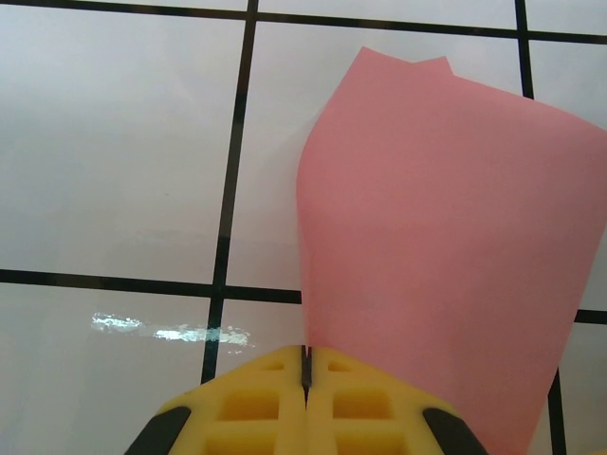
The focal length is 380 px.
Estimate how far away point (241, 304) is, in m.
0.112
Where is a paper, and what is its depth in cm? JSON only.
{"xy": [451, 193], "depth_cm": 12.0}
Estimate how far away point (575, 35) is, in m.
0.137
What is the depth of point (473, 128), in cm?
12.6
